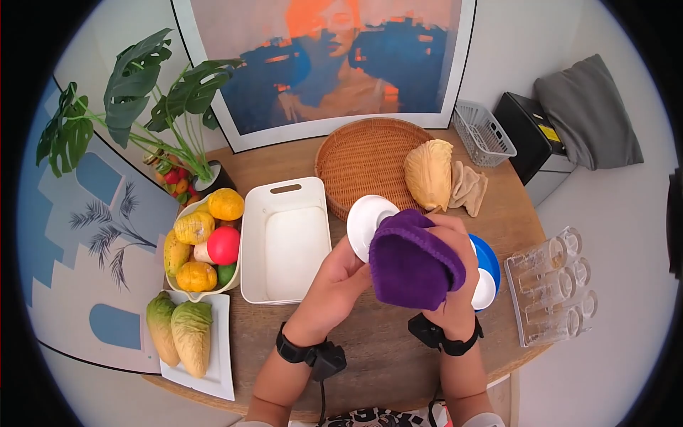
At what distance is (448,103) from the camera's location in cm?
53.5

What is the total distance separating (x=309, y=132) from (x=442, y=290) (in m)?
0.563

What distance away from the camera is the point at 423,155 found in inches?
17.65

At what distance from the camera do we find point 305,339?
0.231 m

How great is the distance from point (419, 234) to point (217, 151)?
70.2 centimetres

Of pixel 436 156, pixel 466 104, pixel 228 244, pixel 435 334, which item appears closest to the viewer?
pixel 435 334

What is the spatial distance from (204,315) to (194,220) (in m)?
0.191

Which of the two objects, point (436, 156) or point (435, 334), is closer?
point (435, 334)

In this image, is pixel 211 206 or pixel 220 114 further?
pixel 220 114

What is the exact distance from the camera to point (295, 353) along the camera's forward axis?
233 mm

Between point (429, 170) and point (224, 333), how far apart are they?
558mm

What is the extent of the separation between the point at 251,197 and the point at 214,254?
138 millimetres

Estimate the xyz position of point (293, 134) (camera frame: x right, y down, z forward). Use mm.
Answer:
(-167, -261, 588)

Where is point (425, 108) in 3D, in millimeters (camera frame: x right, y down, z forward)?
(223, -339, 555)

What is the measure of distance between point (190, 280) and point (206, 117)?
49.1cm

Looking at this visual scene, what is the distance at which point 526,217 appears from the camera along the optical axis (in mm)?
471

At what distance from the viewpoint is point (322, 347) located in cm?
24.6

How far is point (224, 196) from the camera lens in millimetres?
368

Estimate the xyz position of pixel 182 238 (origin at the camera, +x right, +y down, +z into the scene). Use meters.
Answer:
(-0.322, 0.028, 0.329)

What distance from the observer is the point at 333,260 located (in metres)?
0.232

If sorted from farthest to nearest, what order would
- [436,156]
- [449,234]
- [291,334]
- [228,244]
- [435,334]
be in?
[436,156] > [228,244] > [435,334] > [291,334] > [449,234]

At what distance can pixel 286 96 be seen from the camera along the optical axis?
18.97 inches
